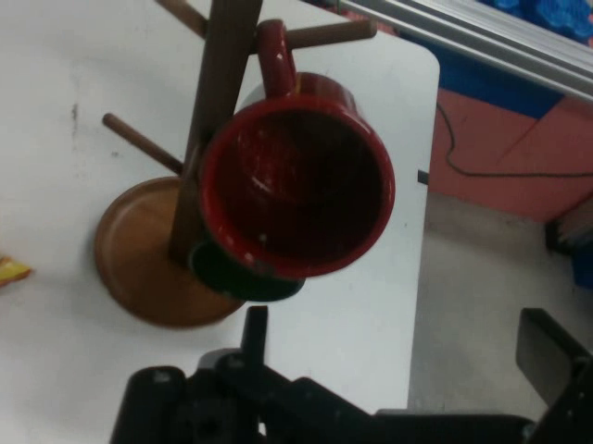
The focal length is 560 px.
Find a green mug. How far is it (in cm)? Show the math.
Position in the image: (243, 278)
Opposite edges: (189, 255), (287, 297)
Apparent size = sqrt((287 - 189)^2 + (297 - 255)^2) = 107 px
True size ≈ 8.3 cm
Depth = focal length * true size / apparent size = 560 * 8.3 / 107 = 43.4 cm
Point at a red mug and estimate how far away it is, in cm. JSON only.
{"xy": [296, 180], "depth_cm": 37.5}
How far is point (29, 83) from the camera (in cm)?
55.8
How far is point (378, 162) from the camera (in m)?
0.286
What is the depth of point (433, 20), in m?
0.907
